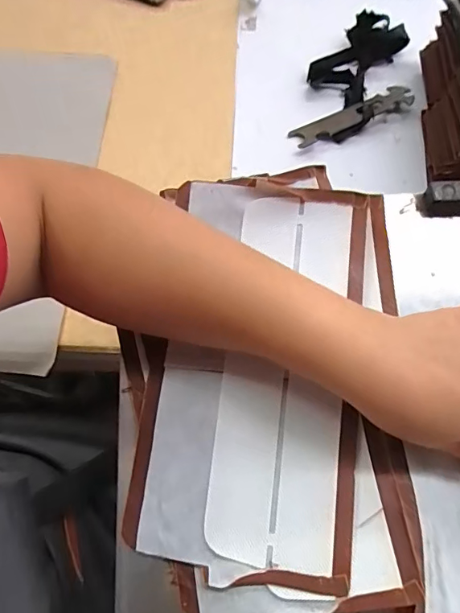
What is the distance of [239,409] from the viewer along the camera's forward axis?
0.274m

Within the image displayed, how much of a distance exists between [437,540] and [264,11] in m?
0.568

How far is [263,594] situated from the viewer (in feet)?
0.805

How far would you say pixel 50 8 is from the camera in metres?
0.593

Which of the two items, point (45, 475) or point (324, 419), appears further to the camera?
point (45, 475)

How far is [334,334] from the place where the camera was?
229 mm

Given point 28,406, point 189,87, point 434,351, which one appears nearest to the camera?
point 434,351

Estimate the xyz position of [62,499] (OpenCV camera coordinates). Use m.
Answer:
(-0.141, 0.162, 0.392)

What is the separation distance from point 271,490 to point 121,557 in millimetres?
91

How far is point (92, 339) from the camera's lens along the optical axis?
425 millimetres

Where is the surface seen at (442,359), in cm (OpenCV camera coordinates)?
(10.5, 2.6, 23.1)

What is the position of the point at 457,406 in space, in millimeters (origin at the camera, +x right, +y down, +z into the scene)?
(111, 49, 228)

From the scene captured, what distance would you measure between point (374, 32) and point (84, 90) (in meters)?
0.332

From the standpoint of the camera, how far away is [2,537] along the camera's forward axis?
24.0 centimetres

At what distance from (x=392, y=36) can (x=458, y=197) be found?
0.301m

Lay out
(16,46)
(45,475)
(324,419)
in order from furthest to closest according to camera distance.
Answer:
(16,46) > (45,475) > (324,419)

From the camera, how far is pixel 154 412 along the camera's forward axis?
28.1cm

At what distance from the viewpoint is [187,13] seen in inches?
21.65

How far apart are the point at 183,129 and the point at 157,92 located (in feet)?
0.204

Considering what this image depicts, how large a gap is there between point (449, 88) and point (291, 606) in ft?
1.434

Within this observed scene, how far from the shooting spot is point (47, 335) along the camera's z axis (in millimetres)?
426

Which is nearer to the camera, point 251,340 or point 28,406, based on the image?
point 251,340
